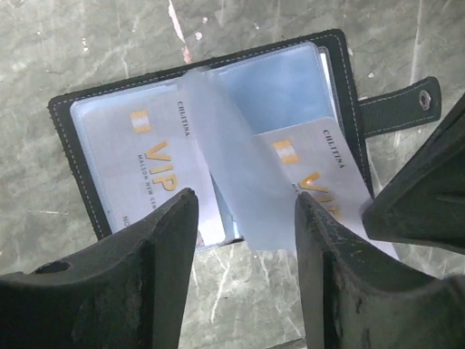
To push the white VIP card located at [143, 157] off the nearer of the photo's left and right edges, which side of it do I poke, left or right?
right
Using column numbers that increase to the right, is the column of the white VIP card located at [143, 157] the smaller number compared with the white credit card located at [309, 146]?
yes
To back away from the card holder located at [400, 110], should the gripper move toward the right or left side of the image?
left
